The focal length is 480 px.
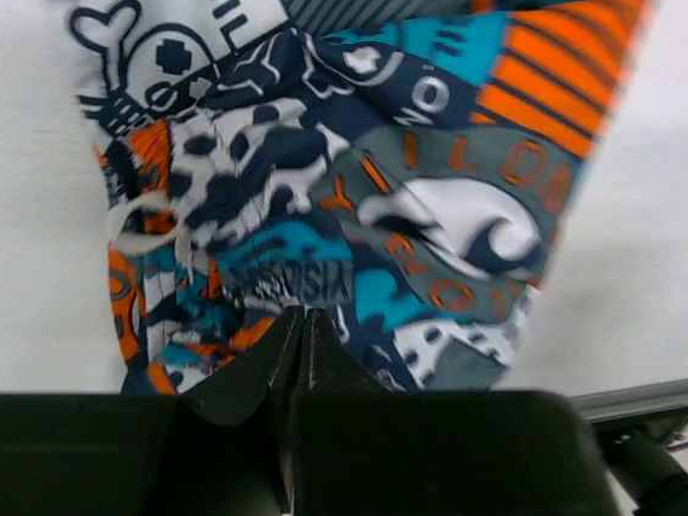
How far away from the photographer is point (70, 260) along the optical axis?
22.9 cm

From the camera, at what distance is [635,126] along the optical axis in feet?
0.97

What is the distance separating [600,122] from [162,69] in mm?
195

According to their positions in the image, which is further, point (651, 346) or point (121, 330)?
point (651, 346)

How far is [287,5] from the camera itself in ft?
0.62

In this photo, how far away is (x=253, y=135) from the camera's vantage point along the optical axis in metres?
0.19

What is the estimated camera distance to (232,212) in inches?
7.91

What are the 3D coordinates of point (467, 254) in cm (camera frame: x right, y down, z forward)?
(6.0, -0.2, 23.1)

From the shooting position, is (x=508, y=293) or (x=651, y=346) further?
(x=651, y=346)

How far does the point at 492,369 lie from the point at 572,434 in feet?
0.90

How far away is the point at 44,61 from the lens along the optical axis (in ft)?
0.59

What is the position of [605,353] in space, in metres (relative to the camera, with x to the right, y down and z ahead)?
(0.240, 0.088, 0.441)

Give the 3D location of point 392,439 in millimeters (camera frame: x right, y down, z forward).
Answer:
(3, 12, 31)

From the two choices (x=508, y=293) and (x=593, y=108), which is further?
(x=508, y=293)

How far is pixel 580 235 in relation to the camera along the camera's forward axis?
0.34m

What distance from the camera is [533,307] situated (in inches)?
14.50

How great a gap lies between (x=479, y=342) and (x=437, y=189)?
107 millimetres

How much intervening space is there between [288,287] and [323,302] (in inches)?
0.79

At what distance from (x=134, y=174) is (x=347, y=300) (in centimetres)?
11.4

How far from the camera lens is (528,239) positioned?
0.24 m

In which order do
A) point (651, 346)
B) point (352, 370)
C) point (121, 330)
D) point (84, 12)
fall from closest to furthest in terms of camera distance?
point (352, 370) → point (84, 12) → point (121, 330) → point (651, 346)

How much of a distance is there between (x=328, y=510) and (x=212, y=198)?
184 mm

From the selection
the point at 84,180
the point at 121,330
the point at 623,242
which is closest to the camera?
the point at 84,180
